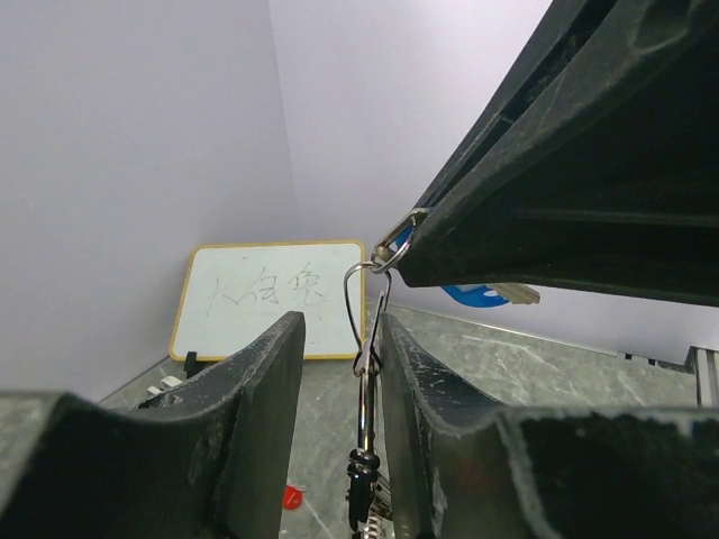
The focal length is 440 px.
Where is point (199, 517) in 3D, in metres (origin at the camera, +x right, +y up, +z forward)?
(-0.023, -0.035, 0.062)

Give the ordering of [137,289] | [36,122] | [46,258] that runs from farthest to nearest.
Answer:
[137,289] > [46,258] > [36,122]

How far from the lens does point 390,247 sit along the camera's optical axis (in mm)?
127

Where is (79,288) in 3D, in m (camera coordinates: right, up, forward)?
(-0.387, -0.021, 0.605)

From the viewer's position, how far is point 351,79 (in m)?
0.74

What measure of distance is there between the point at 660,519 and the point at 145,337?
2.534 ft

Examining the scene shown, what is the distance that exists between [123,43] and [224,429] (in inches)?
26.85

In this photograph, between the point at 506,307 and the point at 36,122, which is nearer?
the point at 36,122

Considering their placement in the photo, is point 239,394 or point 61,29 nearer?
point 239,394

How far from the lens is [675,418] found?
3.4 cm

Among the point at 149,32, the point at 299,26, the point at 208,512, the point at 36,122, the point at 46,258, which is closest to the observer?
the point at 208,512

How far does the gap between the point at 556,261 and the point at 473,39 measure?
2.028ft

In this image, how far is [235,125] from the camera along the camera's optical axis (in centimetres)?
76.4

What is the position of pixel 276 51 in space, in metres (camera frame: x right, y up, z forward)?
(-0.148, 0.404, 0.797)

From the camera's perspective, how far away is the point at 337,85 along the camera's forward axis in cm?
76.3

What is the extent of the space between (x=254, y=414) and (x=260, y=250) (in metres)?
0.69

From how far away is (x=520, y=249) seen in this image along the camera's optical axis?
105mm

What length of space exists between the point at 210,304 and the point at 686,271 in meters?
0.69

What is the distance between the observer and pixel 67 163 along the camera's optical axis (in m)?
0.56

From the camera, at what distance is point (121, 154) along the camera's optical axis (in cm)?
61.6

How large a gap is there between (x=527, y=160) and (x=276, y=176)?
83.0 centimetres

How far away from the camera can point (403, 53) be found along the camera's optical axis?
67.8cm

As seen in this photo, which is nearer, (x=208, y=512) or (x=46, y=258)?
(x=208, y=512)
